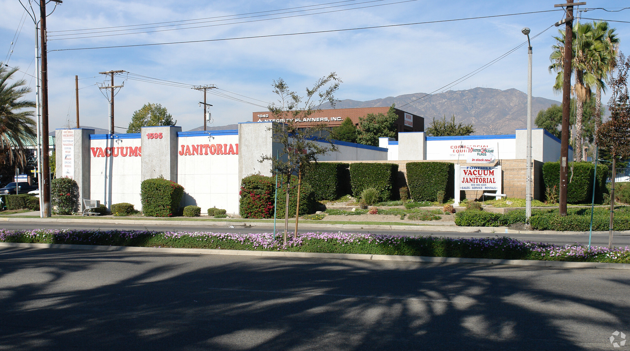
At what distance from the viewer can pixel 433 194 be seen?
25.9 meters

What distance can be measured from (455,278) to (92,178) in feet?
82.0

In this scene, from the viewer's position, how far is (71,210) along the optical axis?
88.1ft

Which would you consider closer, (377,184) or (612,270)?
(612,270)

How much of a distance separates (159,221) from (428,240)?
14783mm

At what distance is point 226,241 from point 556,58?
89.0ft

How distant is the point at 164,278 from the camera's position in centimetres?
896

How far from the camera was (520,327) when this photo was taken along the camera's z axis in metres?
5.92

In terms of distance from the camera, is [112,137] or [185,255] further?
[112,137]

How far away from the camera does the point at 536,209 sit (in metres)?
22.4

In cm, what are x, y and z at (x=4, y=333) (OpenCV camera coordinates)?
(-396, 202, 573)

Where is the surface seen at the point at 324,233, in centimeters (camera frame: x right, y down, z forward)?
(26, 164, 1270)

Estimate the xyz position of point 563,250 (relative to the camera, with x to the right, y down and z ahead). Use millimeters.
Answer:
(5781, 1749, 10477)

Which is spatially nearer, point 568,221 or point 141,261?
point 141,261

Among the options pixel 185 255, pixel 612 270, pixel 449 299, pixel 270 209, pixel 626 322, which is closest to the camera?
pixel 626 322

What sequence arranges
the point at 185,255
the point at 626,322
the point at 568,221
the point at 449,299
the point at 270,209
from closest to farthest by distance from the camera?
the point at 626,322 < the point at 449,299 < the point at 185,255 < the point at 568,221 < the point at 270,209

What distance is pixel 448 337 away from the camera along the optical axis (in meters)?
5.55

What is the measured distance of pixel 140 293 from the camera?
7754mm

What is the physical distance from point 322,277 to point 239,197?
53.6 feet

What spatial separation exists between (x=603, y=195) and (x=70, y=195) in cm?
3174

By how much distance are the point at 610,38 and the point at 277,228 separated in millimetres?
27937

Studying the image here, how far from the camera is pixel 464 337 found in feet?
18.3

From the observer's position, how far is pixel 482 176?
25125mm
